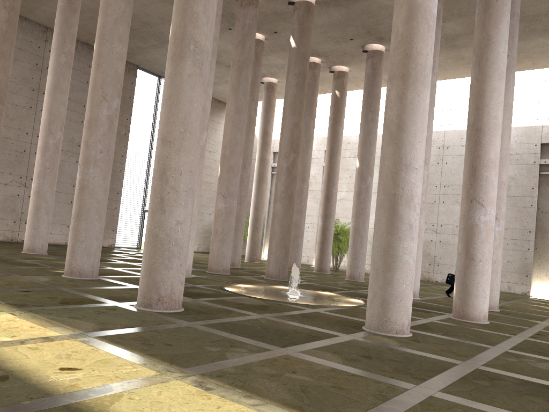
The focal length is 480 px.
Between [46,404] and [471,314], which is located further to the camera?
[471,314]

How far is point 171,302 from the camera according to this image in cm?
832

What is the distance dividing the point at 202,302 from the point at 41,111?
58.4ft

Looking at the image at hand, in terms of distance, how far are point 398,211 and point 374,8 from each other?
12.3 meters

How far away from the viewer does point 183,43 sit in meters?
8.52

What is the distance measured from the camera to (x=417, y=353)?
7033mm

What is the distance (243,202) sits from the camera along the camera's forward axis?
21.0m

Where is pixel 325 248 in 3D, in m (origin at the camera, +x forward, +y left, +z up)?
(23.61, -2.54, -2.12)

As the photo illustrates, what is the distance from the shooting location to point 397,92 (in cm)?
866

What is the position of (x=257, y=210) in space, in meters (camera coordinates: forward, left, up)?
(26.64, 0.95, -0.23)

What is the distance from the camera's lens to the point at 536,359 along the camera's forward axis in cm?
753

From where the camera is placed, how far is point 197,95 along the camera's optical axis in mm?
8586

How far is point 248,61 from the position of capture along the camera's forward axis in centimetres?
1755

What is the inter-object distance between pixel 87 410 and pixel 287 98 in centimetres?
1492

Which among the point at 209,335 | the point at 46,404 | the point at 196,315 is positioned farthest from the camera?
the point at 196,315

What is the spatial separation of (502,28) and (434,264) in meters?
15.9

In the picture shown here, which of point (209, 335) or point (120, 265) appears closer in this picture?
point (209, 335)

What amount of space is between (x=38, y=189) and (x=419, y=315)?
45.2ft

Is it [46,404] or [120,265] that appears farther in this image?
[120,265]

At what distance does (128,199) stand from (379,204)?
21582mm

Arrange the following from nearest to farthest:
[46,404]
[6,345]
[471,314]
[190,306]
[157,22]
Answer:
[46,404], [6,345], [190,306], [471,314], [157,22]

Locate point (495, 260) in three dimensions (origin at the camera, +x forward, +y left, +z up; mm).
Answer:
(14244, -6610, -1646)

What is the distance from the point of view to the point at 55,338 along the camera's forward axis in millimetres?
5685
